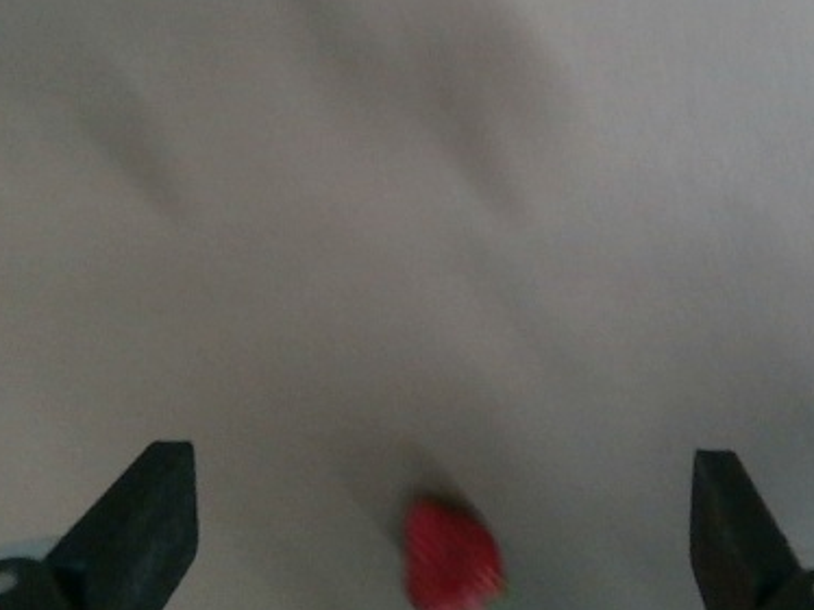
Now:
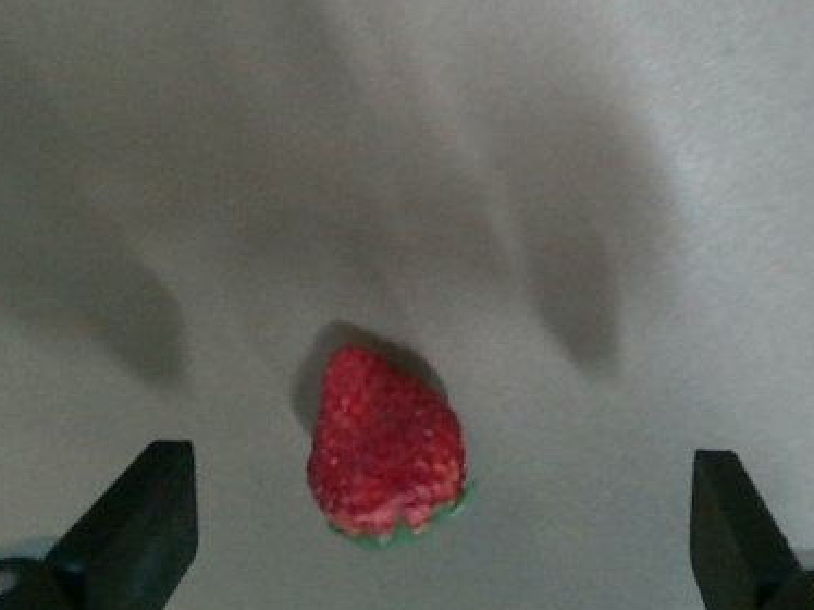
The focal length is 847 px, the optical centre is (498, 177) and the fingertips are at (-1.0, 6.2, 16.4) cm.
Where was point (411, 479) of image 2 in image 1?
[470, 587]
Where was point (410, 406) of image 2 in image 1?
[464, 541]
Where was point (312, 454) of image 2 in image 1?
[406, 575]
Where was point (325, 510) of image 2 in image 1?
out of view
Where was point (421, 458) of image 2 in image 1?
[475, 573]
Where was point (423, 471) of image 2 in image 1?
[478, 582]
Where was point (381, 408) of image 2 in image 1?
[445, 544]
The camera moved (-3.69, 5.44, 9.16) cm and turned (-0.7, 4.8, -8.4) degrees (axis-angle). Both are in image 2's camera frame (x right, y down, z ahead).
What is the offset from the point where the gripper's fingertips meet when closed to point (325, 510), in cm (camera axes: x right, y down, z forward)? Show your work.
Same point in image 1: out of view, so can't triangulate
Estimated depth ≈ 16.0 cm
Right of the camera = (x − centre x) × depth ÷ focal length = (325 − 498) × 16.0 ÷ 847 = -3.3 cm
Down from the camera = (y − centre y) × depth ÷ focal length = (510 − 177) × 16.0 ÷ 847 = 6.3 cm
Offset = (right, down, depth) − fingertips = (-3.3, 6.3, 16.0) − (-1.0, 6.2, 16.4) = (-2.3, 0.1, -0.4) cm
If I closed now, would that point be between the fingertips? maybe
